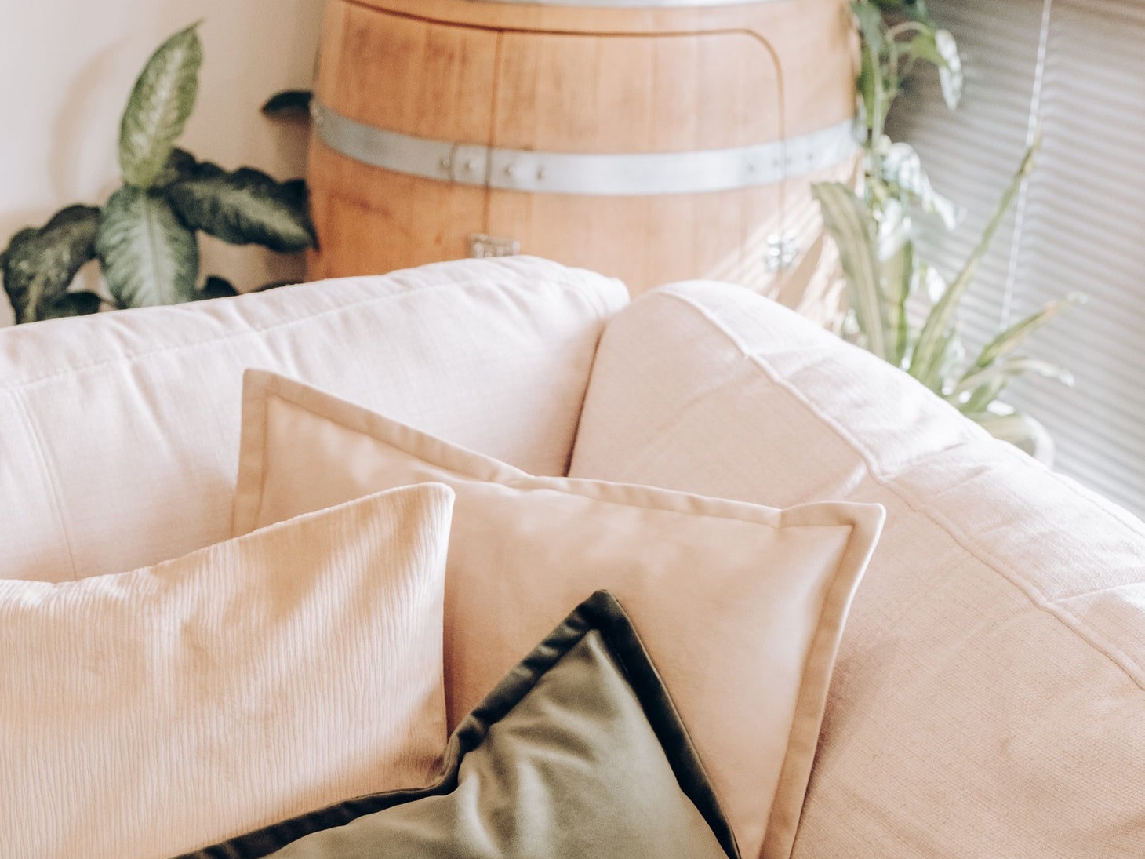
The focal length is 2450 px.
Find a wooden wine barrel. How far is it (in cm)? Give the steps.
Pixel: (583, 67)
Opposite edges: (318, 77), (853, 54)
Span in the image = √((853 - 318)² + (77 - 54)²) = 535 px
Physical span ≈ 58.1 cm
Depth = focal length · physical span / span in the image = 2450 · 58.1 / 535 = 266.1 cm
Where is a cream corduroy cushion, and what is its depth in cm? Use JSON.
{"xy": [38, 795], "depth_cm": 177.5}
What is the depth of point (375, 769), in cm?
181.6
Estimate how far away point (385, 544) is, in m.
1.818
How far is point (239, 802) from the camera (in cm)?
178.4
